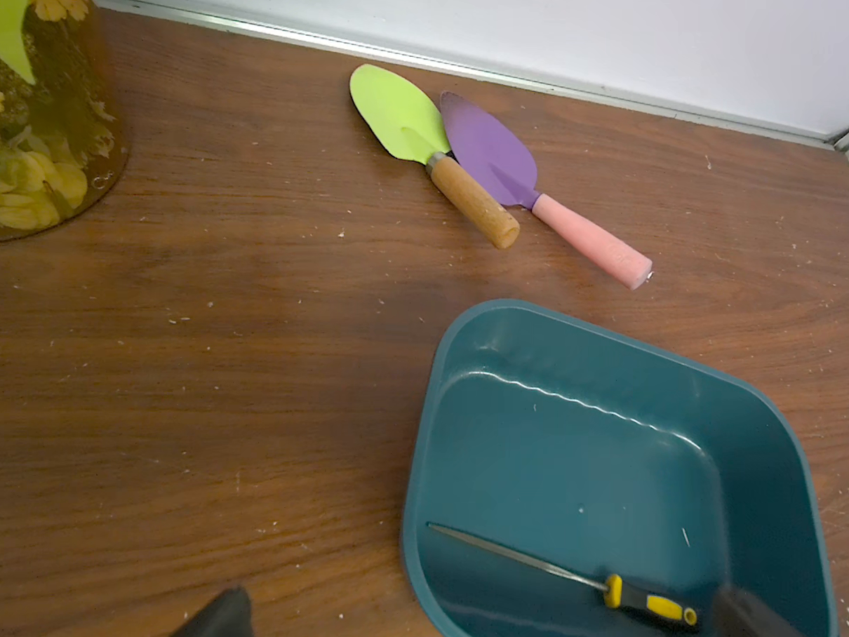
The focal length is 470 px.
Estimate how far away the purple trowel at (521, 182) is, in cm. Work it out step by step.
True size ≈ 20.8 cm
Opposite edges: (441, 108), (635, 288)
Size in the image = sqrt((635 - 441)^2 + (288 - 108)^2) = 265 px
Depth = focal length * true size / size in the image = 470 * 20.8 / 265 = 36.9 cm
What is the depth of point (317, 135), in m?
0.351
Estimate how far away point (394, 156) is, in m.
0.366
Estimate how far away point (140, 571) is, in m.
0.214
